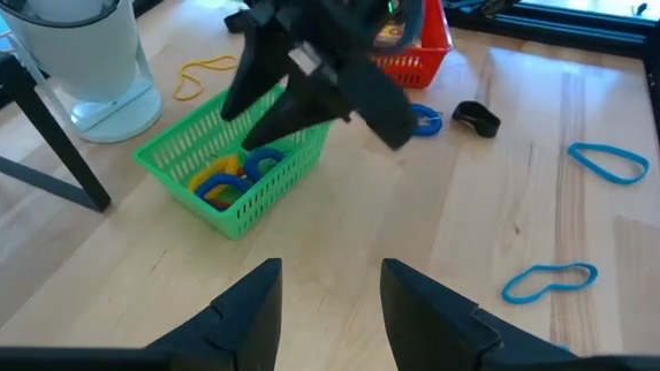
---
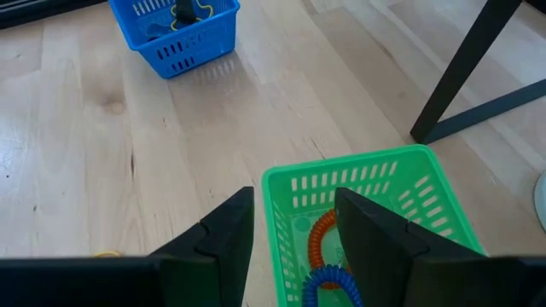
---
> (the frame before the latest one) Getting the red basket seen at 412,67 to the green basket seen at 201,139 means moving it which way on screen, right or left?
Left
